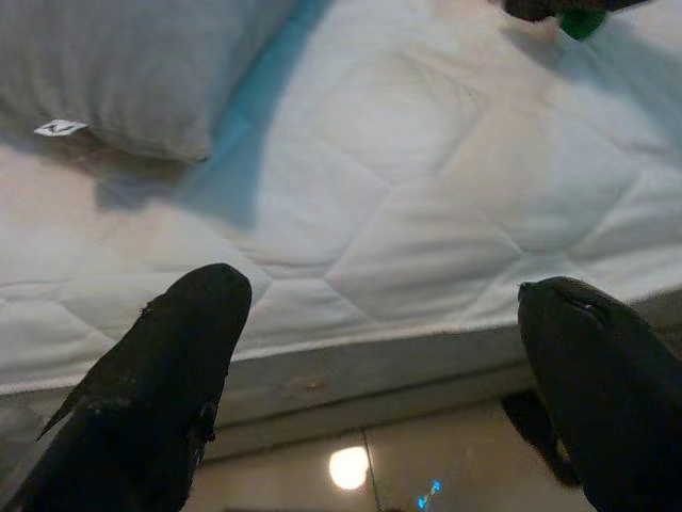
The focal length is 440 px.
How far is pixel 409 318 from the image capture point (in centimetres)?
34.8

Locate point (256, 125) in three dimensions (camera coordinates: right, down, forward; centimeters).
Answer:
(-6.7, -9.9, 33.0)

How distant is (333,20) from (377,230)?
0.196 m

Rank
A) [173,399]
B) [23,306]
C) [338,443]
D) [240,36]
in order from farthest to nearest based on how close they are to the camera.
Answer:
[338,443] → [23,306] → [240,36] → [173,399]

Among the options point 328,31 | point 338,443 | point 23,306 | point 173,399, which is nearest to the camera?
point 173,399

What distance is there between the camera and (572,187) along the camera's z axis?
1.054 feet

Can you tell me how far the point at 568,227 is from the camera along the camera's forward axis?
1.074 ft

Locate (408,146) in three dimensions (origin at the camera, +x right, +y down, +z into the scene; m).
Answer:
(0.048, -0.081, 0.324)

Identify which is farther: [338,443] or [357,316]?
[338,443]

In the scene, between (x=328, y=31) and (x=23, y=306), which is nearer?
(x=23, y=306)

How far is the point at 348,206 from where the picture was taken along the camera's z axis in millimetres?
316

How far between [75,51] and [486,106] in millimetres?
272

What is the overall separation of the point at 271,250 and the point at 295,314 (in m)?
0.053

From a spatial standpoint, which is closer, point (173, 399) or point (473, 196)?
point (173, 399)

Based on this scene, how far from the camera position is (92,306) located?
0.310 m

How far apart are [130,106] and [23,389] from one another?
0.258 m

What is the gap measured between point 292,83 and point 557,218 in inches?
9.04

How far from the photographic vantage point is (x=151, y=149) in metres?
0.245

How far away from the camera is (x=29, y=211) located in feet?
1.041

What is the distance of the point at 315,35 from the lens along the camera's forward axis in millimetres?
365

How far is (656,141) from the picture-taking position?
32.7 cm

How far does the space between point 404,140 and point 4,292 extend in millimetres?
310

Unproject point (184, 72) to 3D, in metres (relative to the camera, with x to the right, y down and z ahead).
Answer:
(-0.086, -0.099, 0.232)
